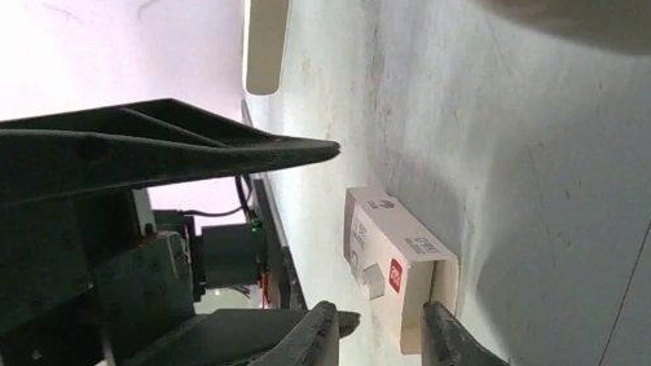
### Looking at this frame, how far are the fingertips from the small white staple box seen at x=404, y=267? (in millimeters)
About 14 mm.

